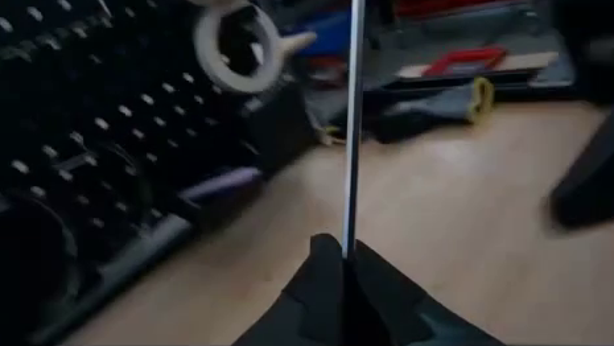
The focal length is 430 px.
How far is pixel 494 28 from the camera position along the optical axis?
10.997 ft

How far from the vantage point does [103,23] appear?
482 millimetres

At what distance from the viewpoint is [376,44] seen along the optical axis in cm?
404.8

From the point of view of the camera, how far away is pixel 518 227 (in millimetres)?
378

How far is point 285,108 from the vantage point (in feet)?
1.698

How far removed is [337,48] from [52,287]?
3.056 metres

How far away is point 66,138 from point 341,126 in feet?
1.250

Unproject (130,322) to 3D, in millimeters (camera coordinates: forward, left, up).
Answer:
(446, 189, -160)

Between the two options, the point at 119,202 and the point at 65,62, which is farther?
the point at 119,202

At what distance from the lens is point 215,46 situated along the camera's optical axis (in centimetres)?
49.9

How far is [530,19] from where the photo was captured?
10.274ft

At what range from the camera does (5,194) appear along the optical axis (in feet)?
1.404

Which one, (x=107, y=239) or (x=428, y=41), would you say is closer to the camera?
(x=107, y=239)

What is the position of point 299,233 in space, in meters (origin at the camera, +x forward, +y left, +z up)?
(0.490, 0.009, -0.069)

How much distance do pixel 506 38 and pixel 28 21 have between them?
11.057 feet

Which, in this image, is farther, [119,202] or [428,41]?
[428,41]

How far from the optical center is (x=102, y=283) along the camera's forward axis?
0.496 metres

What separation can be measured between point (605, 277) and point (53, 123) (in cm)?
52.5

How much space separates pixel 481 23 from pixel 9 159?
362.6 centimetres

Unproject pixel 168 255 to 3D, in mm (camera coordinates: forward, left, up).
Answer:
(542, 179, -106)

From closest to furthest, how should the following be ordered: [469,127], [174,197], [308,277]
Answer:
1. [308,277]
2. [174,197]
3. [469,127]

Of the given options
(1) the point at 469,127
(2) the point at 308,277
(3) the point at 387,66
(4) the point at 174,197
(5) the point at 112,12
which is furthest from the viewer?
(3) the point at 387,66

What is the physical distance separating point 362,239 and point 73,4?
0.400 metres
